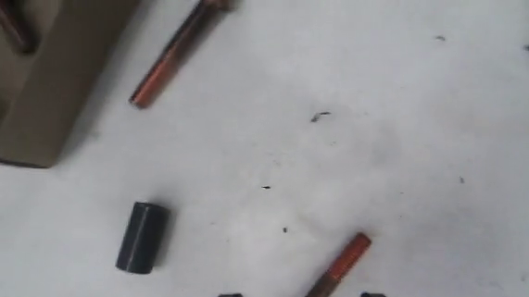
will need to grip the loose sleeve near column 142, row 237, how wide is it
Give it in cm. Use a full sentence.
For the loose sleeve near column 142, row 237, the width is 1.8 centimetres.

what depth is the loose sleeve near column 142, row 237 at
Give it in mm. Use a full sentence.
From the viewpoint of this photo, the loose sleeve near column 142, row 237 is 219 millimetres away.

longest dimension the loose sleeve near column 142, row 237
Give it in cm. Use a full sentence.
The actual length of the loose sleeve near column 142, row 237 is close to 3.4 centimetres.

